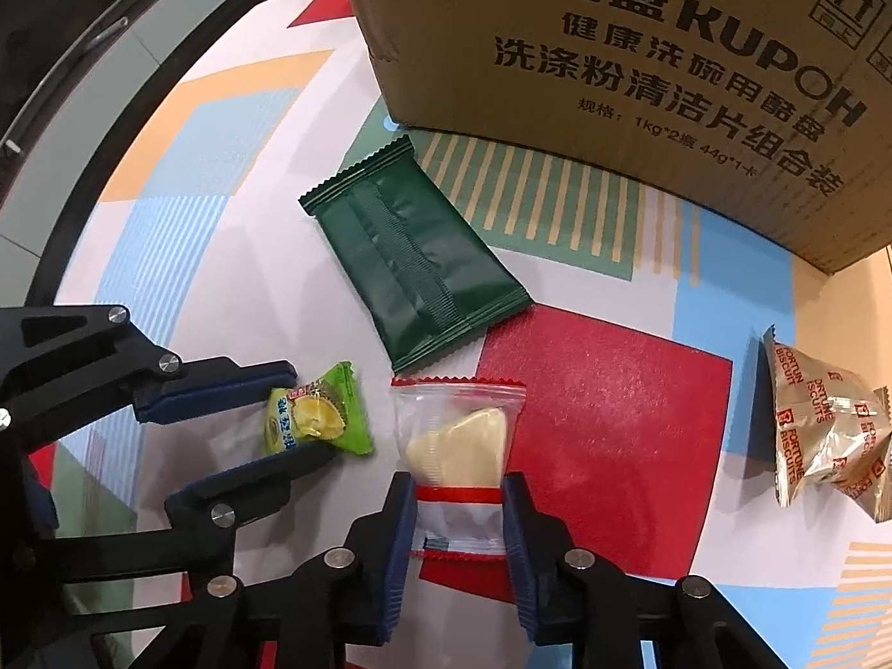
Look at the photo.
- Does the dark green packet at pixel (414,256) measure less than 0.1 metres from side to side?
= yes
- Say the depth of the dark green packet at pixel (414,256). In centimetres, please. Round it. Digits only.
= 14
